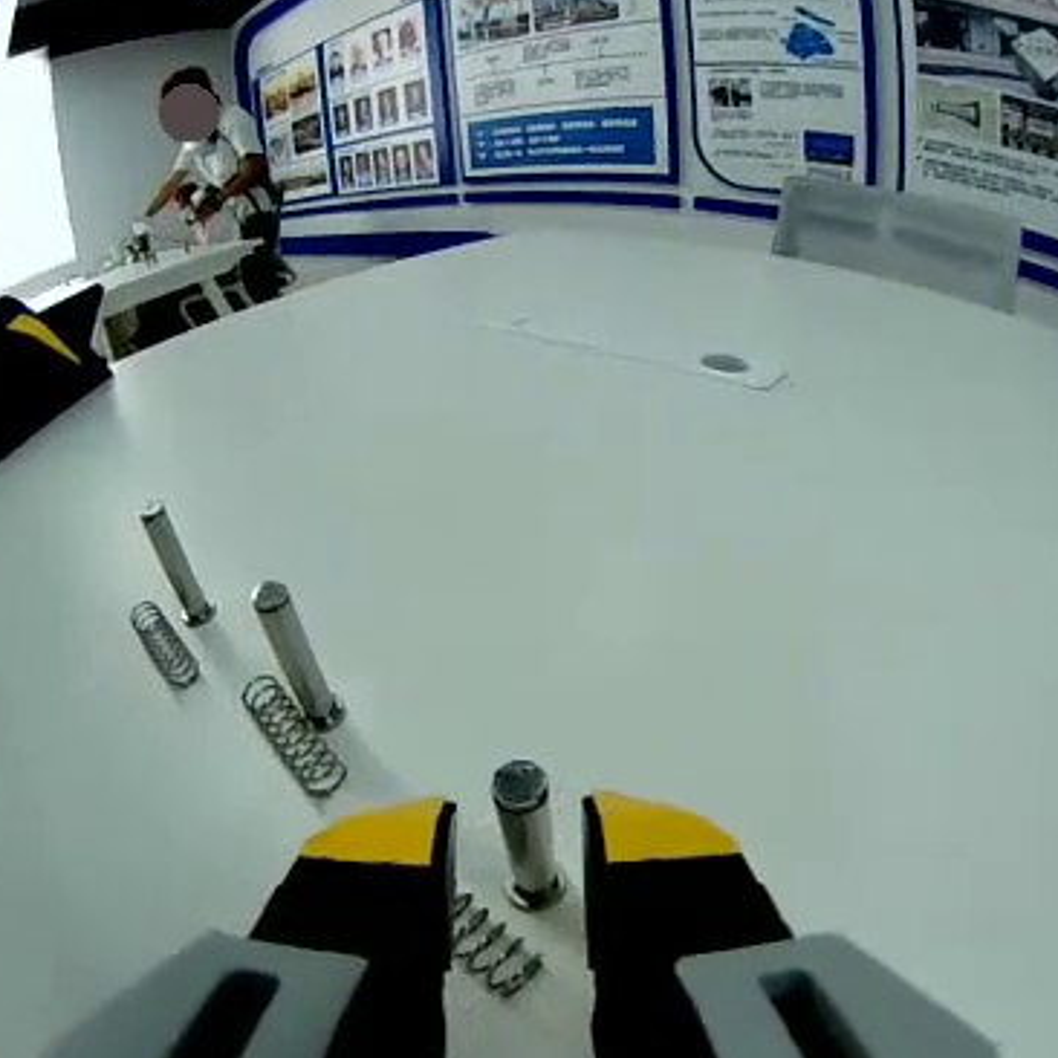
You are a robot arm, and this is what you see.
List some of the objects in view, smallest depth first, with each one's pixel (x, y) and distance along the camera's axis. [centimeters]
1. metal pin: [518, 787]; 11.1 cm
2. metal spring: [481, 946]; 12.6 cm
3. metal pin: [273, 605]; 16.3 cm
4. metal spring: [270, 706]; 19.6 cm
5. metal spring: [160, 640]; 22.3 cm
6. metal pin: [195, 608]; 23.9 cm
7. grey mesh chair: [969, 252]; 68.3 cm
8. information board: [383, 99]; 271.4 cm
9. information board: [290, 93]; 317.0 cm

